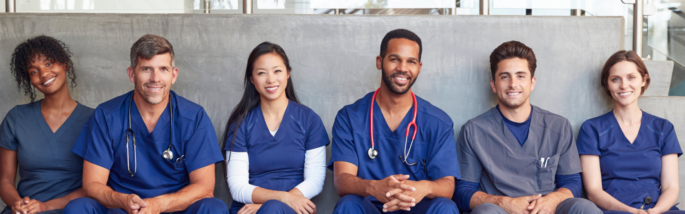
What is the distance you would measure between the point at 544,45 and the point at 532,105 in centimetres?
49

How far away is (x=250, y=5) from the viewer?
3012 millimetres

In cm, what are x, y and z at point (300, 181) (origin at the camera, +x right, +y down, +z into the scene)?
(-22, 39, 247)

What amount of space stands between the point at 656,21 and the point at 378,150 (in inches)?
99.8

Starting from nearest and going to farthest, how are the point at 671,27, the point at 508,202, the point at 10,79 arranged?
the point at 508,202 → the point at 10,79 → the point at 671,27

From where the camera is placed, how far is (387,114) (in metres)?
2.42

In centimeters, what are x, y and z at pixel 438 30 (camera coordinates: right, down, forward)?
(59, -47, 288)

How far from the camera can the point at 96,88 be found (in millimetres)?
2873

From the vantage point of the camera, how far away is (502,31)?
287 cm

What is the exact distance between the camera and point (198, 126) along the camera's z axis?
7.61ft

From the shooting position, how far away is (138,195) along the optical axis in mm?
2141

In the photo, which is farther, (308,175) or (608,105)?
(608,105)

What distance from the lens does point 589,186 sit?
2465mm

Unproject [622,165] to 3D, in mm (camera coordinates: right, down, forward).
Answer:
(1486, 310, 2502)

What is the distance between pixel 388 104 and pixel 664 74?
1873 mm

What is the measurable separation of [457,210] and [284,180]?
0.90m

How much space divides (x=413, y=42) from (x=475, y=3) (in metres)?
0.89

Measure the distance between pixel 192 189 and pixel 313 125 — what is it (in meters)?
0.69

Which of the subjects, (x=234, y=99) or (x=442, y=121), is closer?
(x=442, y=121)

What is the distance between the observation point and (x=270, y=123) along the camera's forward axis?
97.7 inches

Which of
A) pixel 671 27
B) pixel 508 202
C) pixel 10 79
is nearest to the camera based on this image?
pixel 508 202

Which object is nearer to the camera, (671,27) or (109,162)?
(109,162)

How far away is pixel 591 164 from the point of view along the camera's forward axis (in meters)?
2.52
